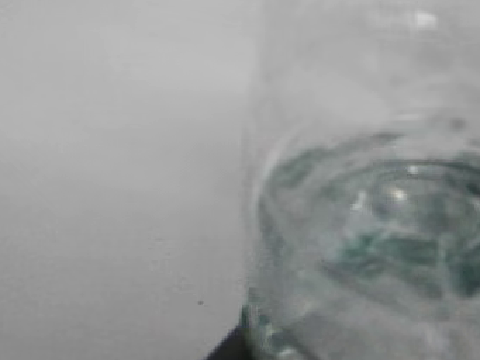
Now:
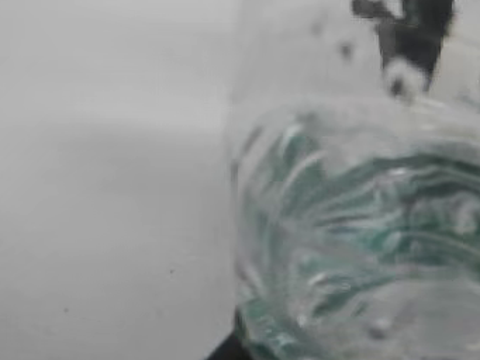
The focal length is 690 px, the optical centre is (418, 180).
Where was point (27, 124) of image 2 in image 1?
[151, 84]
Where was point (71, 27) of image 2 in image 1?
out of view
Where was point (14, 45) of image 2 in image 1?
out of view
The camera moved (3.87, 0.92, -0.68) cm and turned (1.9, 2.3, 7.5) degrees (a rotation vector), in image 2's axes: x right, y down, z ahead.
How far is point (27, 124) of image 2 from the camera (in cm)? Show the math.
Same point in image 1: (151, 84)
Lens distortion: too large to triangulate
Estimated depth ≈ 30.4 cm
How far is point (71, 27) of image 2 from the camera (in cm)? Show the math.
Same point in image 1: out of view, so can't triangulate
Estimated depth ≈ 39.4 cm
